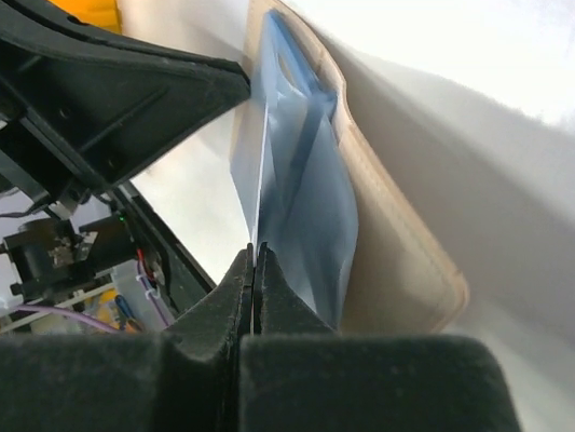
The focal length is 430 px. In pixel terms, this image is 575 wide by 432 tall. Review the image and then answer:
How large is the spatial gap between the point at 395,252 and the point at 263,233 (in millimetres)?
52

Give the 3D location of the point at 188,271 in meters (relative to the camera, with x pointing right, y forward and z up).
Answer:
(-0.099, 0.419, -0.055)

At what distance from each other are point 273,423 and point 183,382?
17 mm

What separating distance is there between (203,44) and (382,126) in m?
0.135

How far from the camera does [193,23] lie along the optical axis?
0.236 m

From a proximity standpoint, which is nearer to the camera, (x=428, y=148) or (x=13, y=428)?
(x=13, y=428)

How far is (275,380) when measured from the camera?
0.106ft

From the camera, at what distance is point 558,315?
121 mm

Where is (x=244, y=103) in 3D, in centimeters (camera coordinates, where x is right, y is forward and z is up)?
(-2.2, 20.9, 5.6)

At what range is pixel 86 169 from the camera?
18.8 cm

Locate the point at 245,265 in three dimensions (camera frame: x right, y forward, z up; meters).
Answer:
(-0.012, 0.126, -0.014)

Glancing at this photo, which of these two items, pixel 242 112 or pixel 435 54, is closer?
pixel 435 54

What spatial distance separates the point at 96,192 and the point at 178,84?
0.066 meters

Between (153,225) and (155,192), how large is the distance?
0.222 ft

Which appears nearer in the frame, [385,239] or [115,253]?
[385,239]

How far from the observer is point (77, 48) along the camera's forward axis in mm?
167

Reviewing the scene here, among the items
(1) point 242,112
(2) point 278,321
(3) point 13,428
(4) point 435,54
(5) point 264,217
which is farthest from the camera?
(1) point 242,112

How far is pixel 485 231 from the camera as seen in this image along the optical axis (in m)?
0.130

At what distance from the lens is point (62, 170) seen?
19.3 centimetres

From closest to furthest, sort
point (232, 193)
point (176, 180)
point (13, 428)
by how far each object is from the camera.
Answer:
1. point (13, 428)
2. point (232, 193)
3. point (176, 180)

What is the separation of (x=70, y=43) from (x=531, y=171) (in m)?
0.173

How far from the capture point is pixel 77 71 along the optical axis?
0.173m

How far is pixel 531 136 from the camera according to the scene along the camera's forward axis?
0.109 meters
